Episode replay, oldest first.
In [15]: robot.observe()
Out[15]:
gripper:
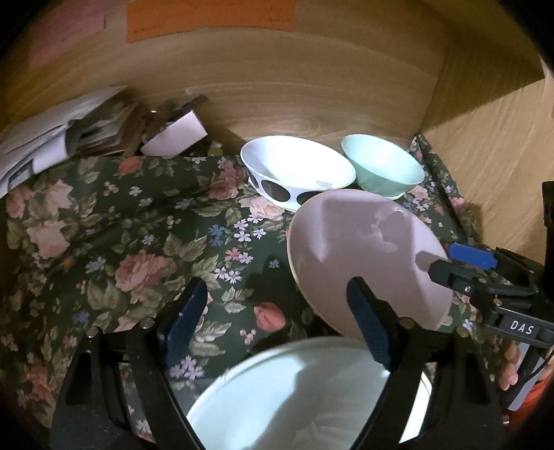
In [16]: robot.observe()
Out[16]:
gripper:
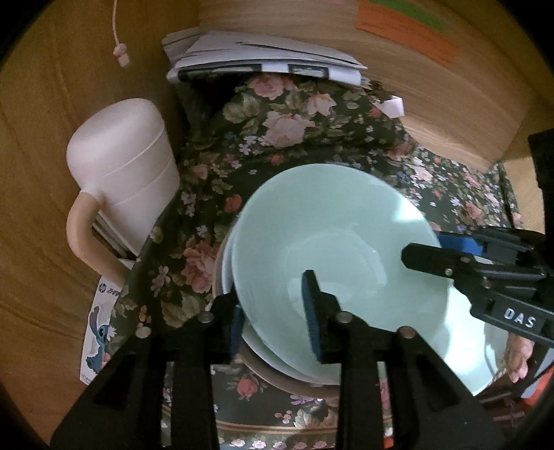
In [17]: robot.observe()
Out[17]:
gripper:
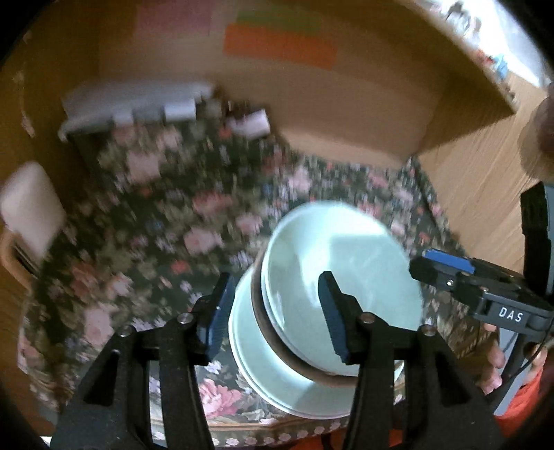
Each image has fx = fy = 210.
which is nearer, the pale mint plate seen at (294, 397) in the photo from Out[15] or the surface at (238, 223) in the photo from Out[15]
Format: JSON {"result": "pale mint plate seen at (294, 397) in the photo from Out[15]"}
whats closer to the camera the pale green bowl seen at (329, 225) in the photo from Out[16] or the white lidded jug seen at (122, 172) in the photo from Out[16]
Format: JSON {"result": "white lidded jug"}
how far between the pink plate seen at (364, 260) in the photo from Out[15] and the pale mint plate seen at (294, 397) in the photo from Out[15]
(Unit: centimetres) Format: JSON {"result_cm": 14}
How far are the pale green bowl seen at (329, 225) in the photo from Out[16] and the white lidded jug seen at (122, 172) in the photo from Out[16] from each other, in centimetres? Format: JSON {"result_cm": 15}
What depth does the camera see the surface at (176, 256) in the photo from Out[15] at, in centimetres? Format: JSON {"result_cm": 19}
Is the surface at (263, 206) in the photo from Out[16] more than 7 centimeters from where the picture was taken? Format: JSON {"result": true}
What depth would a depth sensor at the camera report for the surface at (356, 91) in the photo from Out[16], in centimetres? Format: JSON {"result_cm": 22}
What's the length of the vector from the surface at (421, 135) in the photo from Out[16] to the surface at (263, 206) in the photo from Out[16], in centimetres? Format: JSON {"result_cm": 44}
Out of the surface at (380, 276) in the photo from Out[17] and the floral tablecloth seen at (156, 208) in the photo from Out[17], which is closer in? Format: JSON {"result": "surface at (380, 276) in the photo from Out[17]"}
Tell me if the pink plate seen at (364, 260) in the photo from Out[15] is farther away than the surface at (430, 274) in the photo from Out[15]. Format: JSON {"result": true}
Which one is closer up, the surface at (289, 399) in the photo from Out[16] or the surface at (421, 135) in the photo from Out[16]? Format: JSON {"result": "surface at (289, 399) in the photo from Out[16]"}
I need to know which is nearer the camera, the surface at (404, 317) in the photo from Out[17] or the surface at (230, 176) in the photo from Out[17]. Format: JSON {"result": "surface at (404, 317) in the photo from Out[17]"}
